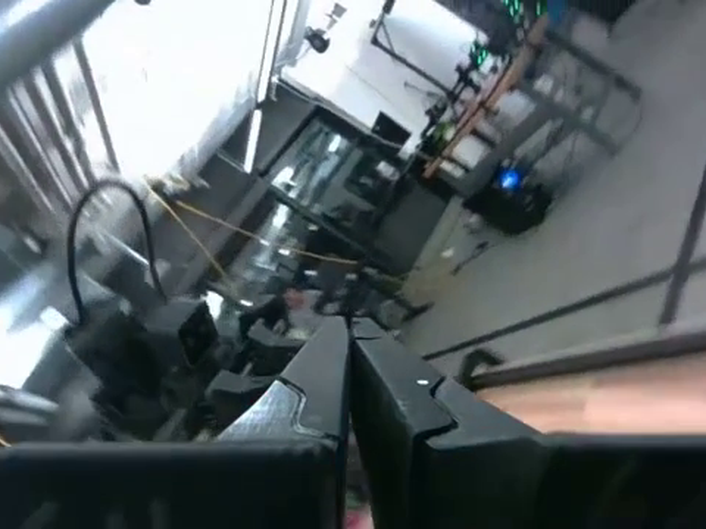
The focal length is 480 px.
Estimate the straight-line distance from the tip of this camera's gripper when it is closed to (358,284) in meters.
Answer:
5.241

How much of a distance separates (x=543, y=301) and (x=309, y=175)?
9.829 ft

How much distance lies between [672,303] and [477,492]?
224.1cm

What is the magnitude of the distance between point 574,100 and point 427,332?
227.8 centimetres

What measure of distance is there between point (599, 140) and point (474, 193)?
923 millimetres

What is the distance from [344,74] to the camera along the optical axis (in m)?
4.862

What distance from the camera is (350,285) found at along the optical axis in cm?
528.1

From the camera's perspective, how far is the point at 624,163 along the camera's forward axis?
3.045 meters

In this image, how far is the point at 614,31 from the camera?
4723 millimetres

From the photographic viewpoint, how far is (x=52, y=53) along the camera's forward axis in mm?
2481

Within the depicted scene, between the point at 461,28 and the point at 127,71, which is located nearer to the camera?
the point at 127,71

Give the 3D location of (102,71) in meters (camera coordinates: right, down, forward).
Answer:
(-1.760, -1.360, 3.195)

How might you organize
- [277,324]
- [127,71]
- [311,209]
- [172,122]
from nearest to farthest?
[277,324], [127,71], [172,122], [311,209]

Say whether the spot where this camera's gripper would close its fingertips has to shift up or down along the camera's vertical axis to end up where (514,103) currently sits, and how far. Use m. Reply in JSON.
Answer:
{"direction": "up", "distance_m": 1.180}

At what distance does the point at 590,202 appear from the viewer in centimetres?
313.5

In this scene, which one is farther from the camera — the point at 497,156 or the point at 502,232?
the point at 502,232

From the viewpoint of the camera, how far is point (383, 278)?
5.421 meters

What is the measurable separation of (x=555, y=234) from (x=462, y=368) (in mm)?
2795

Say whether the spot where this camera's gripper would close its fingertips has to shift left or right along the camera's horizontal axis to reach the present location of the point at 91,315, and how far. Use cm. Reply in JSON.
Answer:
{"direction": "left", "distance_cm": 23.0}

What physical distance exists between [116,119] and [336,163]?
230.7cm

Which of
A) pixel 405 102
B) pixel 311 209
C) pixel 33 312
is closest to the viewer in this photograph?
pixel 33 312

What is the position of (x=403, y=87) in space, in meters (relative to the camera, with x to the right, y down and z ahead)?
(0.484, -1.725, 4.711)

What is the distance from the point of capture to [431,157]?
4224 mm

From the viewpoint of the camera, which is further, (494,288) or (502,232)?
(502,232)

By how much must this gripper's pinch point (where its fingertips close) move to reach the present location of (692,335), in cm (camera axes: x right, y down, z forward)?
(30.6, 4.7, 35.3)

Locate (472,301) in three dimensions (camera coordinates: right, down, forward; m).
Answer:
(0.956, 0.301, 3.977)

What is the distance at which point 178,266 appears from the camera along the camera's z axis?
472.3 cm
